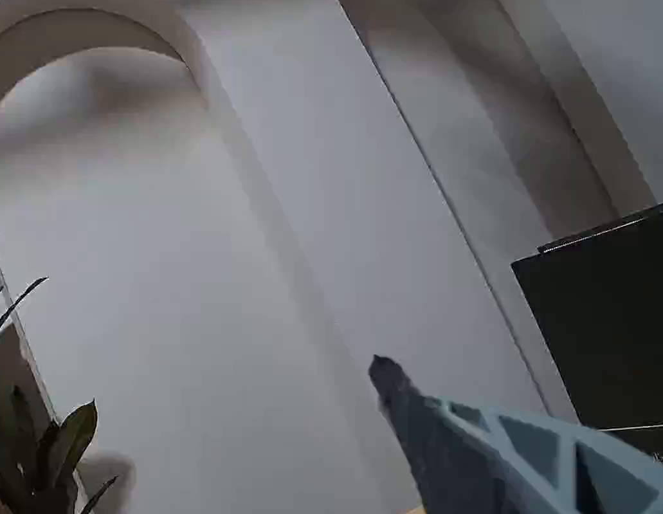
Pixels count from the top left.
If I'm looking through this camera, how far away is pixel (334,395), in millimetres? 1927 mm.
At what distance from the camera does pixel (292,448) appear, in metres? 1.853 m.
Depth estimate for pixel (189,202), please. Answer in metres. 1.883 m.
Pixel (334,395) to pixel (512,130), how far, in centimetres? 117.7 cm.
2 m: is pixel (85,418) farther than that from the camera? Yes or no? No.
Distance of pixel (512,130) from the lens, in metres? 2.386 m.
